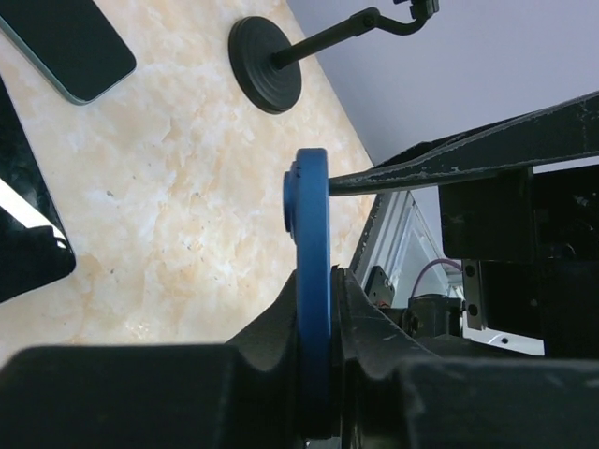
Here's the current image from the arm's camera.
Out of point (595, 240) and point (27, 124), the one further from the camera is point (27, 124).
Ranking point (204, 229) and point (524, 215) by depth, the farther comes out as point (204, 229).
Comparing how far point (482, 108) and point (541, 54) are from the camera, the farther is point (482, 108).
Looking through the camera, point (171, 194) is about 36.8 cm away.
The estimated distance from point (204, 229) to point (482, 108) is 47.4 cm.
